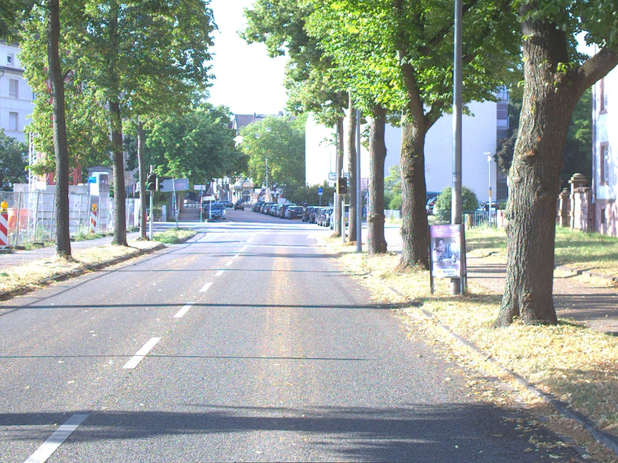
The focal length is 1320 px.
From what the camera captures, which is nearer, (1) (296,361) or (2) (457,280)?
(1) (296,361)

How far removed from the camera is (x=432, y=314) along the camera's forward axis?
1965cm

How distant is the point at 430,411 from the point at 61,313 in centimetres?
1153

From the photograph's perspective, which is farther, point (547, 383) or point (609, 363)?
point (609, 363)

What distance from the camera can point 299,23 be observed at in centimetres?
5163

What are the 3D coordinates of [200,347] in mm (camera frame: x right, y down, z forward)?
(-1255, 1337, 15296)

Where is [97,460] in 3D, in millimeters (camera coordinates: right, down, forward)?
(-1313, 1414, 8199)

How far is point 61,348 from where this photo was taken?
1535 cm

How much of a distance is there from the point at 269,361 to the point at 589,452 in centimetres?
563

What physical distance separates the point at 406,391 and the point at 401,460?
10.6ft

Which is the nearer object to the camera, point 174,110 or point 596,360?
point 596,360

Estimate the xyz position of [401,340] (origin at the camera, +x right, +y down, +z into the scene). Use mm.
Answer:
(1138, 1326, 16213)

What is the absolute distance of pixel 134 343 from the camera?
15.8 metres

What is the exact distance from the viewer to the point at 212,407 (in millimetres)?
10487

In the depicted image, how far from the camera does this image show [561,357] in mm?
12932

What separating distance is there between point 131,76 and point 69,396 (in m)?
33.8

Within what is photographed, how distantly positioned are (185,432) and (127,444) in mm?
607

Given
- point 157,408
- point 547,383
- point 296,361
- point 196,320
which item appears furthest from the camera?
point 196,320

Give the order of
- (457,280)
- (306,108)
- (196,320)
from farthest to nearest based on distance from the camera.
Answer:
1. (306,108)
2. (457,280)
3. (196,320)

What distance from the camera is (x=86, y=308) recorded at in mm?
22082

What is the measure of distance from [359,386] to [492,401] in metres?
1.40

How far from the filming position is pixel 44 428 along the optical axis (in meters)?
9.51

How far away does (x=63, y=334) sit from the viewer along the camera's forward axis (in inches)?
681
